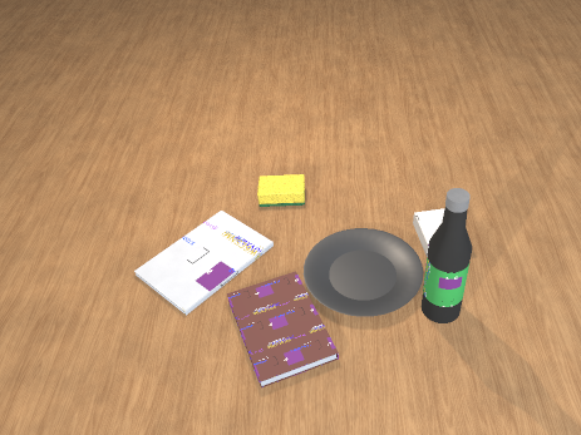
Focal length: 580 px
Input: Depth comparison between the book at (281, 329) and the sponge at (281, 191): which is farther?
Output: the sponge
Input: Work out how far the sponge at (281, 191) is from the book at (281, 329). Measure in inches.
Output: 12.1 inches
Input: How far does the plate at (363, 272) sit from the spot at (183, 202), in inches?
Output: 15.4 inches
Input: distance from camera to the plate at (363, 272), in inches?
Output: 37.9 inches
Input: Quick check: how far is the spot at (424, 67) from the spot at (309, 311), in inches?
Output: 33.4 inches
